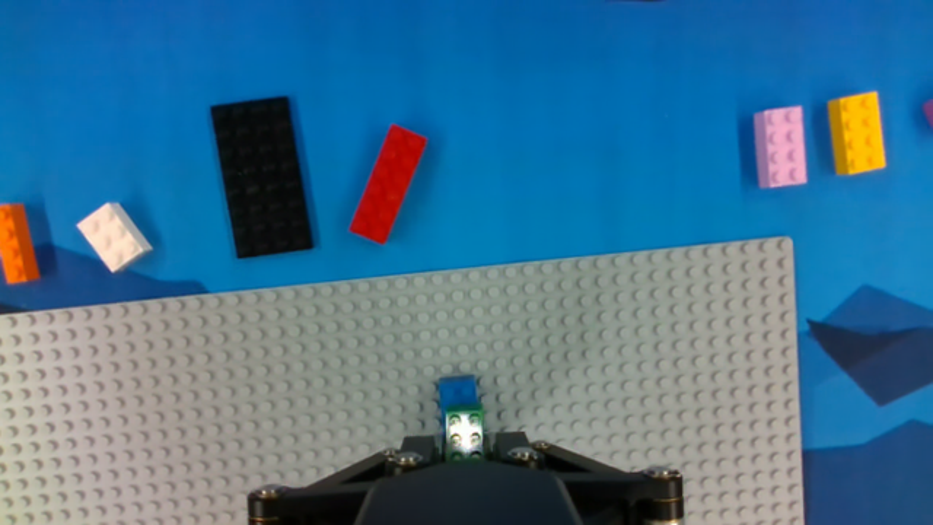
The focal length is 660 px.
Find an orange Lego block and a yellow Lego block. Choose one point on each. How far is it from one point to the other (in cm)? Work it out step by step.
Orange Lego block: pixel (18, 254), depth ≈ 26.7 cm
Yellow Lego block: pixel (853, 110), depth ≈ 27.5 cm
Offset across the image ≈ 34.8 cm
Depth offset = 27.5 - 26.7 = 0.8 cm
Straight-line distance = √(offset across the image² + depth offset²) = √(34.8² + 0.8²) = 34.8 cm
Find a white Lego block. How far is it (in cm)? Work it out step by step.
Location: (108, 228)
Edge pixels: (96, 212), (133, 262)
Span in the image = √((133 - 96)² + (262 - 212)²) = 62 px
Actual span ≈ 2.5 cm
Depth = focal length × actual span / span in the image = 660 × 2.5 / 62 = 26.6 cm
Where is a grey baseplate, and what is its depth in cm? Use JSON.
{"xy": [182, 400], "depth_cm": 28.6}
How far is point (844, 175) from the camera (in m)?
0.287
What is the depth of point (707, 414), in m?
0.291
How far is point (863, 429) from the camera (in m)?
0.300
